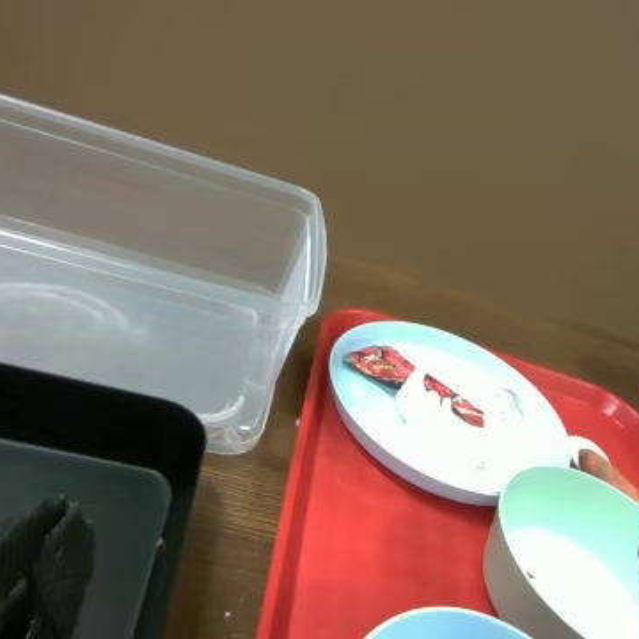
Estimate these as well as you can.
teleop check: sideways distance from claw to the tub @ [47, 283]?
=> left by 151 millimetres
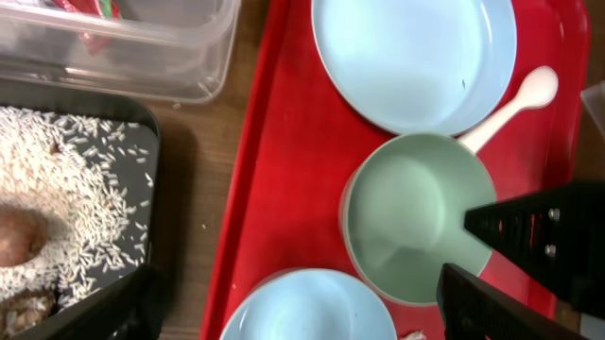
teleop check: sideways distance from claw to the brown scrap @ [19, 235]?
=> left by 159 millimetres
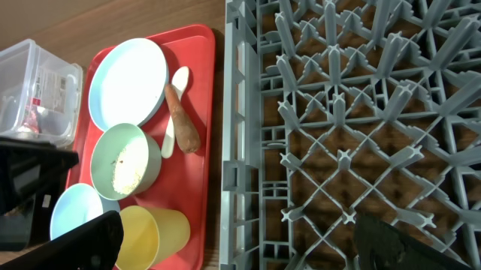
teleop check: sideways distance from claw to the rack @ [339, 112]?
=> right by 106 millimetres
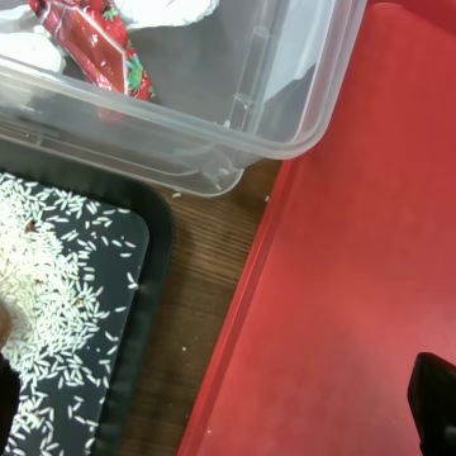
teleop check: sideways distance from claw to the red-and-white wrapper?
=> left by 60 millimetres
